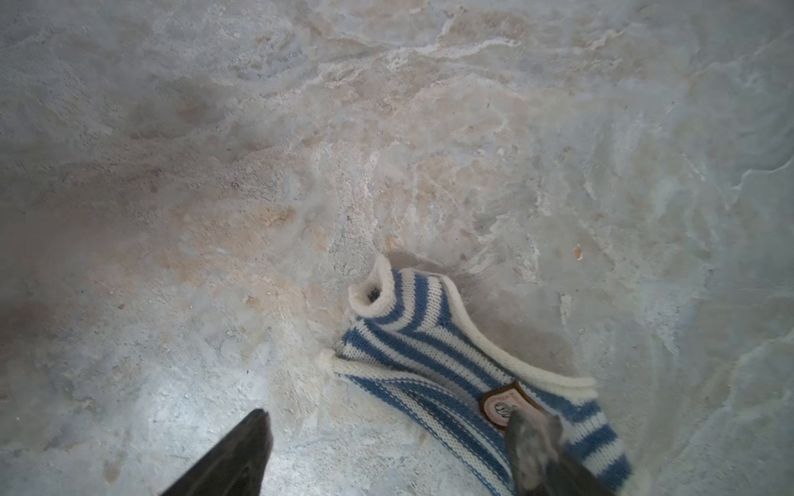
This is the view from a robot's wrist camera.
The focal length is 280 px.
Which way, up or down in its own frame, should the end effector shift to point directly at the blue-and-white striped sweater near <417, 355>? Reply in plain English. To aim directly at the blue-and-white striped sweater near <417, 355>, the end effector must shift, in its own frame, down.
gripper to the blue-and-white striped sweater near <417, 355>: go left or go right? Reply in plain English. To reach the blue-and-white striped sweater near <417, 355>, the hand has to go right.
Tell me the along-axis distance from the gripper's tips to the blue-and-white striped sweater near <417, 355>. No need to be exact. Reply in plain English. Projected onto the approach axis, the distance from the fingertips to the blue-and-white striped sweater near <417, 355> comes to 7 cm.
